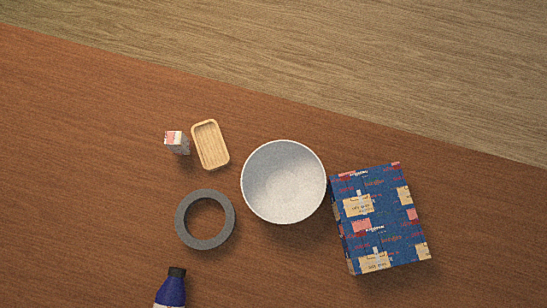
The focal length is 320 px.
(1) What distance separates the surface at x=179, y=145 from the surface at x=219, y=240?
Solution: 18.3 cm
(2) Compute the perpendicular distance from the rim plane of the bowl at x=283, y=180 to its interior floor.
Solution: 5.5 cm
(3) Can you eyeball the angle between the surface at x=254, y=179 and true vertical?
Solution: 48°
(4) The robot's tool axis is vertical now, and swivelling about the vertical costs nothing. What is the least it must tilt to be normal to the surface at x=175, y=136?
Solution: 0°
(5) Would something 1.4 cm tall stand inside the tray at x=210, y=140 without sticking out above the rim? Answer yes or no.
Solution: no
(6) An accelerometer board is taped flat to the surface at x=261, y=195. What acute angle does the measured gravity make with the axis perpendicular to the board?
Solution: 34°
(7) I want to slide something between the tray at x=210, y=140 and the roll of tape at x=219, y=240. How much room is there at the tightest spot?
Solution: 3.7 cm
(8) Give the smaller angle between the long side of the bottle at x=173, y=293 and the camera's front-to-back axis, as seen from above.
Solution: 11°
